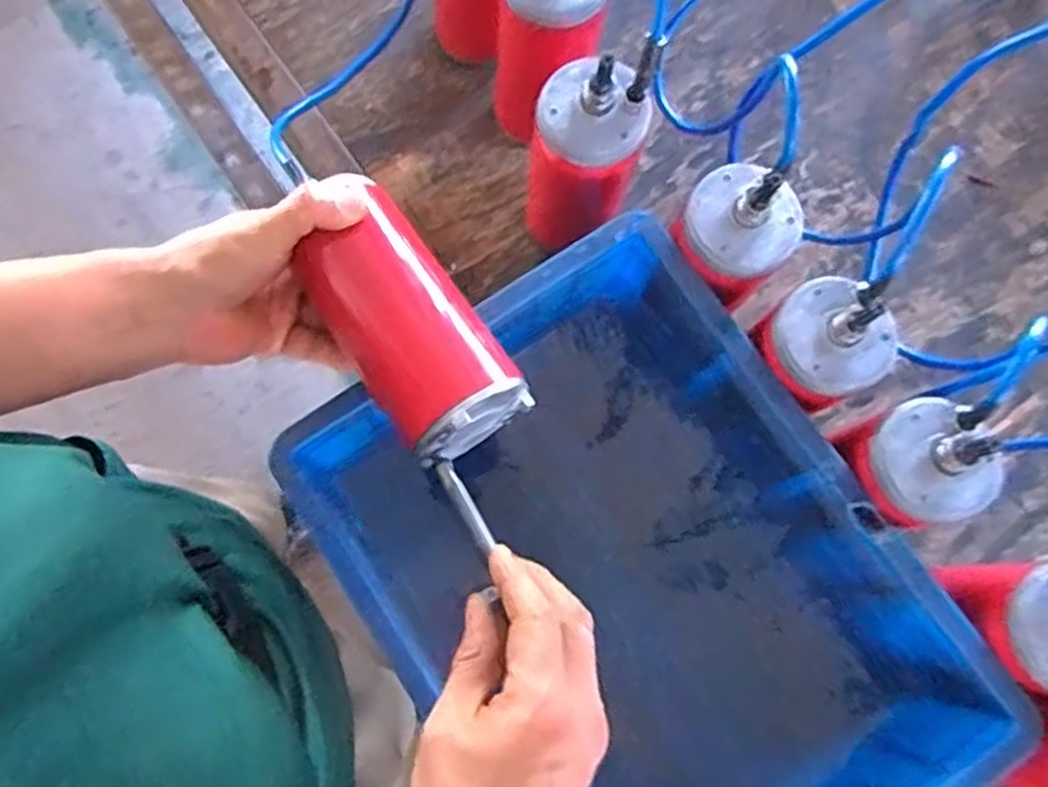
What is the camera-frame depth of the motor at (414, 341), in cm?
46.2
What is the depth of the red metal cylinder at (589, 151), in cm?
58.0
